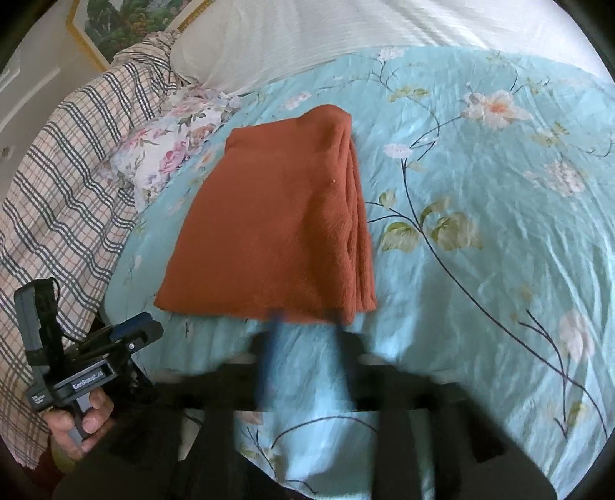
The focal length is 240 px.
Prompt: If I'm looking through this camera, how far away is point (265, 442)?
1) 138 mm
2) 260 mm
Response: 1

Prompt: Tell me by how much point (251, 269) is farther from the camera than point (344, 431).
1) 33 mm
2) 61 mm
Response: 2

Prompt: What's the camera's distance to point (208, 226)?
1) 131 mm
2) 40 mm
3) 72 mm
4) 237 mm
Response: 4

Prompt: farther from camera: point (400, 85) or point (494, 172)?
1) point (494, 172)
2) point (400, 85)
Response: 2

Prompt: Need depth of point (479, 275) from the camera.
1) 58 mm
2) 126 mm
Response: 2

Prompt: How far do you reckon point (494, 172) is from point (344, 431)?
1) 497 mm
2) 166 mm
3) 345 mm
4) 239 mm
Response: 4

